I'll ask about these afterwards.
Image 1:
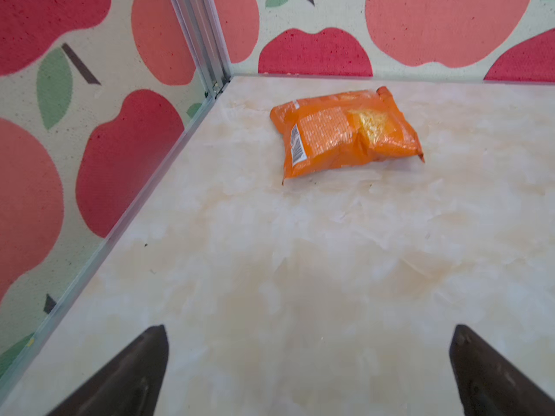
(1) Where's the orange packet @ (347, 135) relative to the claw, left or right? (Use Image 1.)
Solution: right
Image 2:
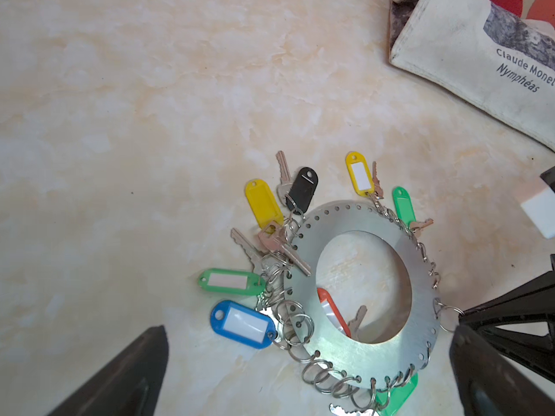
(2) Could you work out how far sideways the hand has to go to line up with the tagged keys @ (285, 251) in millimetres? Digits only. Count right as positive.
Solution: -16
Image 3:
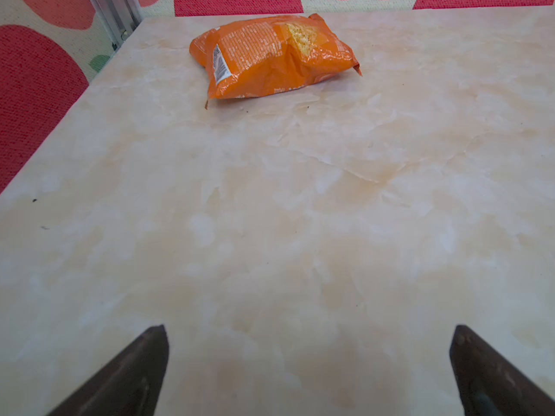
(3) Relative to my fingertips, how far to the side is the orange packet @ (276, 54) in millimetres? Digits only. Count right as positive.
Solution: -21
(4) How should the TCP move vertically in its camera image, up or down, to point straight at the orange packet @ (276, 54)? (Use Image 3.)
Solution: up
